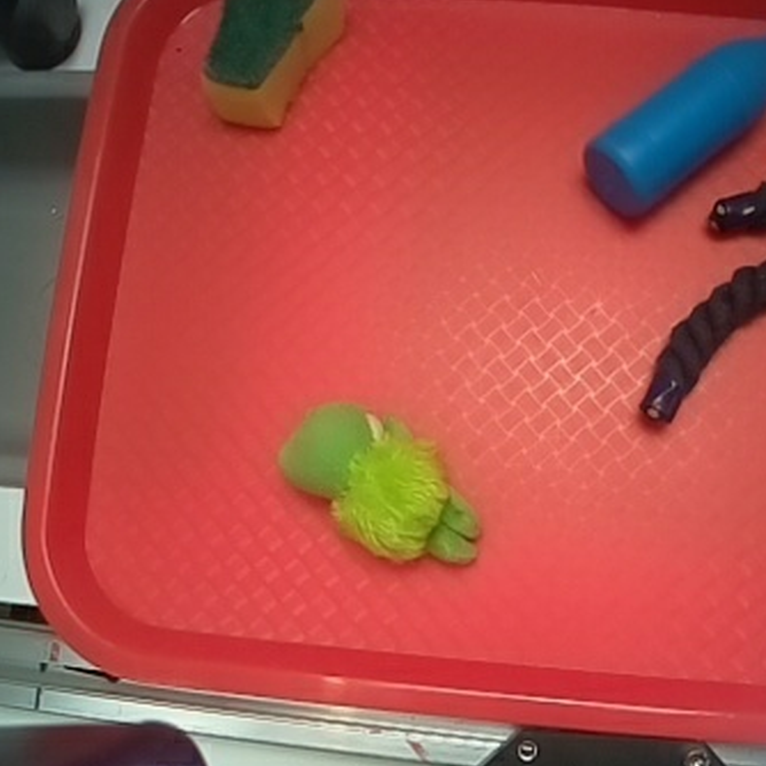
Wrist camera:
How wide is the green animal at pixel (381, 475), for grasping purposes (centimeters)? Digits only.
4.0
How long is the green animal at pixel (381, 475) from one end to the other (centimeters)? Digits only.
7.6
